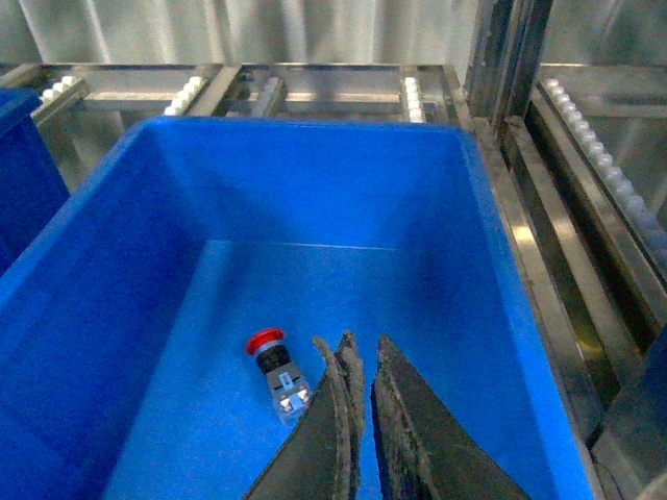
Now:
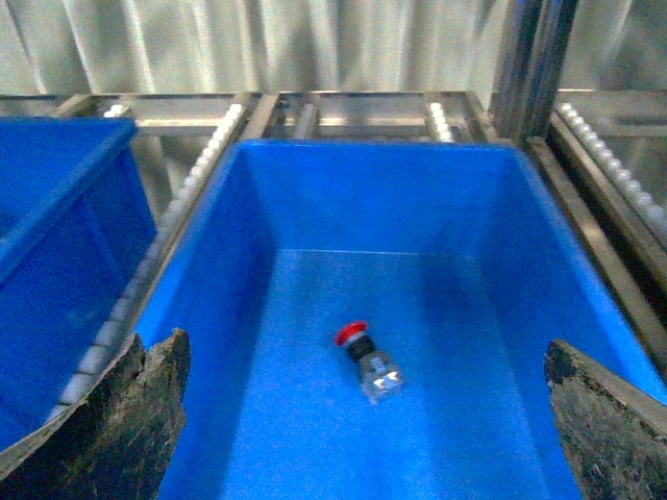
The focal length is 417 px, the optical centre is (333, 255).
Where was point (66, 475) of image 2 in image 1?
on the gripper
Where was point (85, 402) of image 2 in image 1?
on the gripper
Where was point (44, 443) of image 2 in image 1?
on the gripper
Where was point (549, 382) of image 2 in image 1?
on the gripper
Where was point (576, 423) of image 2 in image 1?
on the gripper
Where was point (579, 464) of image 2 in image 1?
on the gripper
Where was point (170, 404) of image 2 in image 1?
on the gripper
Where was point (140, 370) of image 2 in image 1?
on the gripper
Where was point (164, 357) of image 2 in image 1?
on the gripper
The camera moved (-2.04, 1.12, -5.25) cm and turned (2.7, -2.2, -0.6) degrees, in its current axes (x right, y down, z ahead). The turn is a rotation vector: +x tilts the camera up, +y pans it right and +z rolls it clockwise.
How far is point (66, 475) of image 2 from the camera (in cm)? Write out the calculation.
In image 1: it moves with the camera, so can't triangulate
Estimated depth: about 6.3 cm
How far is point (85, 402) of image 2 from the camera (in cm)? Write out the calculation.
In image 1: it moves with the camera, so can't triangulate
Estimated depth: about 7.1 cm
